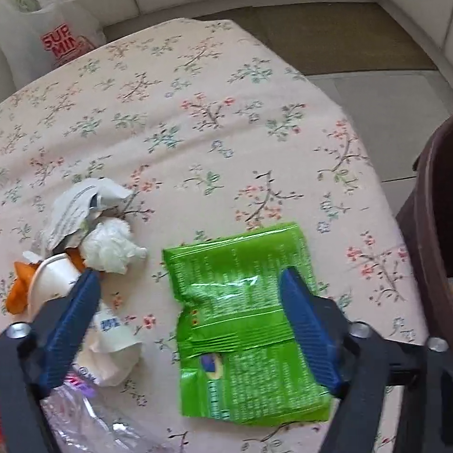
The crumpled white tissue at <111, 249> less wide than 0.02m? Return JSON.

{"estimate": false}

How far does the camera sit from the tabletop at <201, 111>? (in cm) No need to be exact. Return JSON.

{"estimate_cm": 29}

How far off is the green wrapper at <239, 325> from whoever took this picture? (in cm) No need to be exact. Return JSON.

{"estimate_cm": 18}

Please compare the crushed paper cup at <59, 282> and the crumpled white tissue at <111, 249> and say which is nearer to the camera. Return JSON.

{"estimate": "crushed paper cup"}

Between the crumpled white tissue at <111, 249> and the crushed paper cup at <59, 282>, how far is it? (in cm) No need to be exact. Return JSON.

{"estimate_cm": 5}

